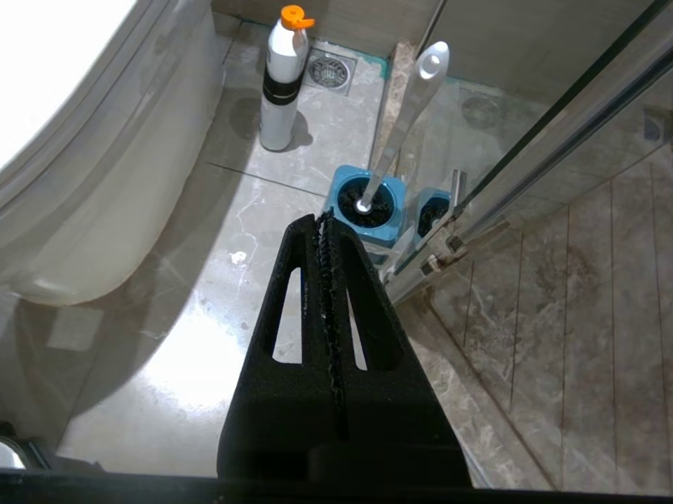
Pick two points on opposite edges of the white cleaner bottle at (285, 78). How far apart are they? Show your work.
True span ≈ 5.6 cm
Endpoints: (264, 74), (301, 81)
Span in pixels = sqrt((301 - 264)^2 + (81 - 74)^2) = 38 px
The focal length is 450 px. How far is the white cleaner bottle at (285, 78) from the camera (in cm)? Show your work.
Distance = focal length * true span / span in pixels = 450 * 5.6 / 38 = 66.3 cm
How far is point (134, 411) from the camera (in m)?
0.65
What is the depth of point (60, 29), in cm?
33.7
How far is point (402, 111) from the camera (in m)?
0.41
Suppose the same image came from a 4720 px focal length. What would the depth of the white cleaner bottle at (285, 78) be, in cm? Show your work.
Distance = focal length * true span / span in pixels = 4720 * 5.6 / 38 = 695.6 cm
